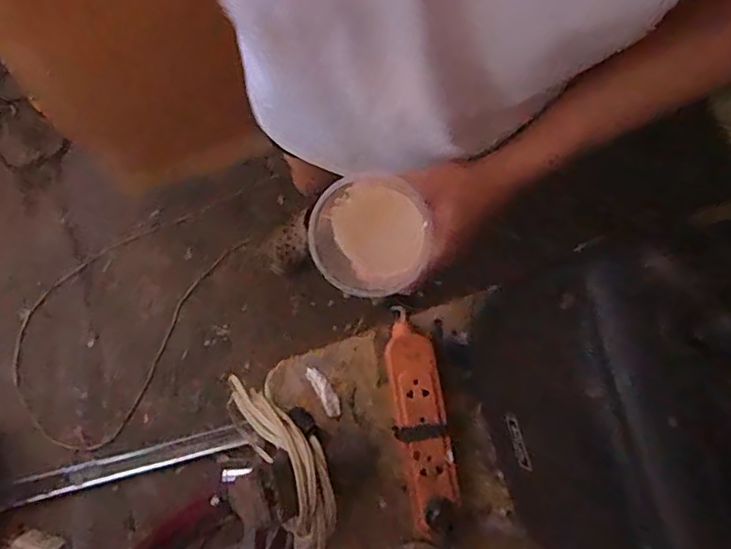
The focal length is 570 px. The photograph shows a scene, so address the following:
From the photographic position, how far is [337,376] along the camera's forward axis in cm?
66.7

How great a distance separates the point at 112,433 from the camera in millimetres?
1260

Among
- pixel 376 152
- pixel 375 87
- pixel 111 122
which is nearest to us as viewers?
pixel 375 87

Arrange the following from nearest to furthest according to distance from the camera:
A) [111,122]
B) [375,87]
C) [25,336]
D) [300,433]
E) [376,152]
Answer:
[375,87]
[376,152]
[300,433]
[111,122]
[25,336]

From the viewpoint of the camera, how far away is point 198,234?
1331 millimetres

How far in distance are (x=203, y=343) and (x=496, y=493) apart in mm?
838

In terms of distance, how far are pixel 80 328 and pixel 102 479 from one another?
0.331 meters

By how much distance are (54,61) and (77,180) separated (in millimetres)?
457

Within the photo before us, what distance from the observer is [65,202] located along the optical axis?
53.23 inches

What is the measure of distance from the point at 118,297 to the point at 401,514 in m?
0.916

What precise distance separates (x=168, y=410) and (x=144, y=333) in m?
0.177

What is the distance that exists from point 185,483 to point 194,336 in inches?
12.12

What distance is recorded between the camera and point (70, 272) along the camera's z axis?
4.370 ft

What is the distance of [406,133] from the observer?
0.480 metres

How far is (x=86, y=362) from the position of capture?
1.279 m

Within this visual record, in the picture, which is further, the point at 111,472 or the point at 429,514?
the point at 111,472

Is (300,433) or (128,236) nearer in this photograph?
(300,433)

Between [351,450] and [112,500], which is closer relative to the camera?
[351,450]

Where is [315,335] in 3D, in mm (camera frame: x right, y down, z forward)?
(-121, 134, 1333)

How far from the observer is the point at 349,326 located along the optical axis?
4.334 ft

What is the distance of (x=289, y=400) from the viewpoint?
2.165 ft

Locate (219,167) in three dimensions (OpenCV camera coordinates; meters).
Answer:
(-0.358, -0.264, 1.350)

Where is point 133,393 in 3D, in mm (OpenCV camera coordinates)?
(-525, 262, 1281)
